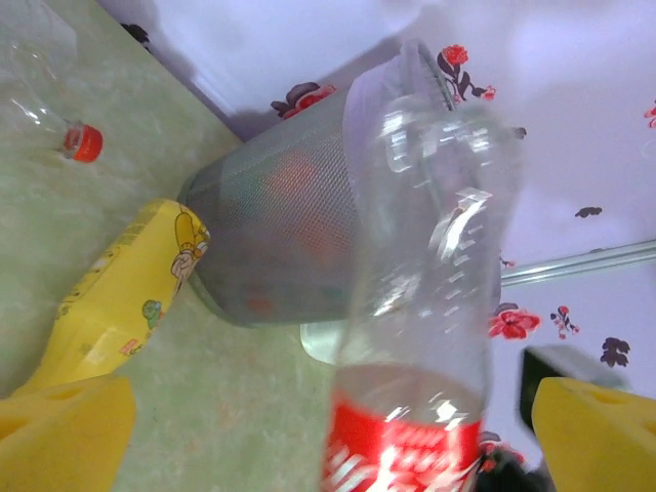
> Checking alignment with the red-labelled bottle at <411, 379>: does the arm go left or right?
Right.
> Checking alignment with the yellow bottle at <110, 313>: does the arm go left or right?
Left.
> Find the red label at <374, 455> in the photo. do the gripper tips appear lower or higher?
In the photo, the gripper tips appear higher than the red label at <374, 455>.
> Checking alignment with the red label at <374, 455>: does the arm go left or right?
Right.
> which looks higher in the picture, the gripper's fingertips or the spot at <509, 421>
The gripper's fingertips are higher in the picture.
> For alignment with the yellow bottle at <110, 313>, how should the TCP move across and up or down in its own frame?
Left: 16 centimeters, then down: 11 centimeters.
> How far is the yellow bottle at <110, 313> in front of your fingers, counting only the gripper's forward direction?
Around 15 centimeters.
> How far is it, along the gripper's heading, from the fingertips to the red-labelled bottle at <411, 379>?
Around 3 centimeters.
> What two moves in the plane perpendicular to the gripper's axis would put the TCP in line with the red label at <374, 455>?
Right: 1 centimeter, then down: 6 centimeters.
